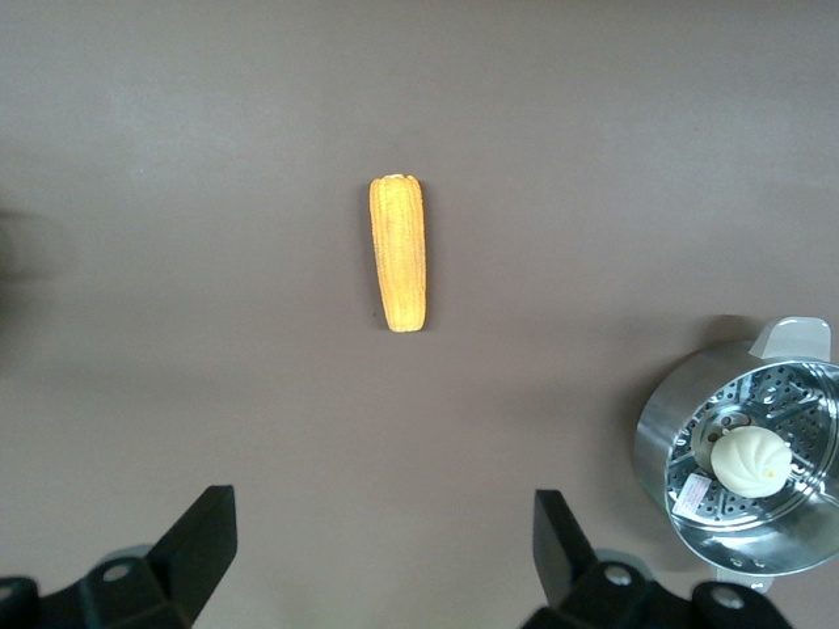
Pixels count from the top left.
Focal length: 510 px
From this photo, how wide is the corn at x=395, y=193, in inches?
1.8 inches
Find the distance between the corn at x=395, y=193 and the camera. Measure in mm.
475 millimeters
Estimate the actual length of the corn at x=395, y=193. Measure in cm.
15.2 centimeters
